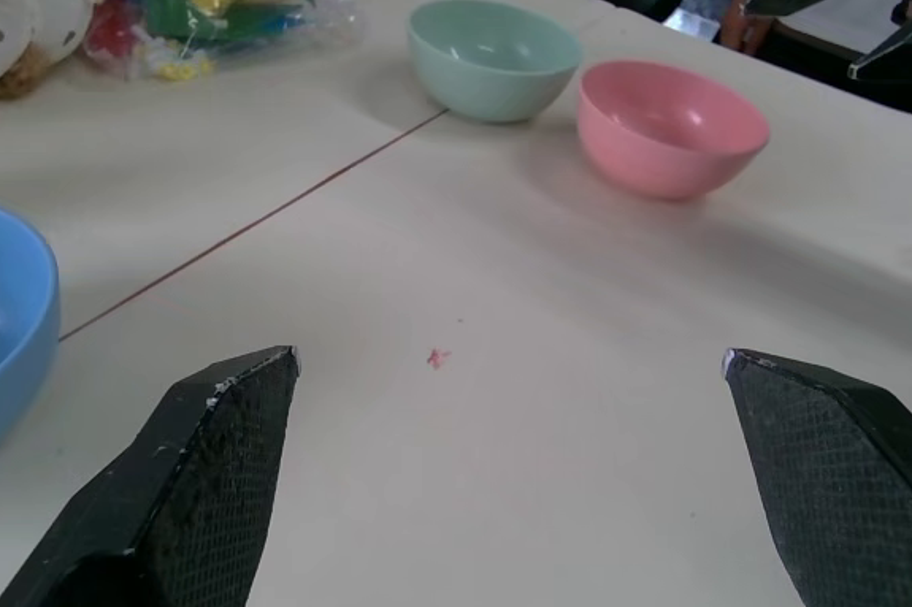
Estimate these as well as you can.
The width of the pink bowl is 11.1 cm.
